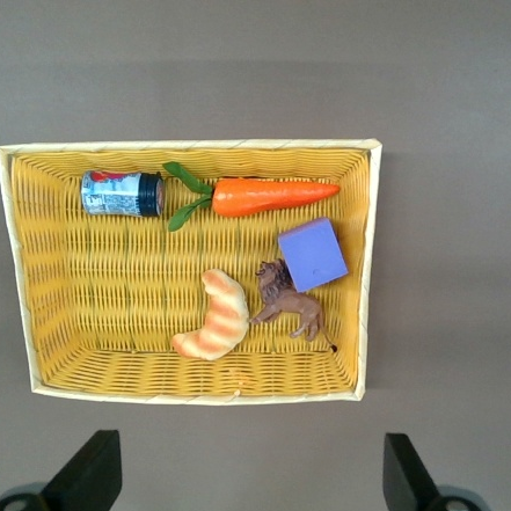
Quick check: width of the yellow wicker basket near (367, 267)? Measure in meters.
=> About 0.378 meters.
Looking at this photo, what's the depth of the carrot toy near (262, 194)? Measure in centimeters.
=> Close to 49.3 centimeters.
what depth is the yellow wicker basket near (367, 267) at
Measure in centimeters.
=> 47.5 centimeters, roughly.
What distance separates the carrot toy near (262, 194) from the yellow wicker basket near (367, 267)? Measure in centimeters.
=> It comes to 13.9 centimeters.
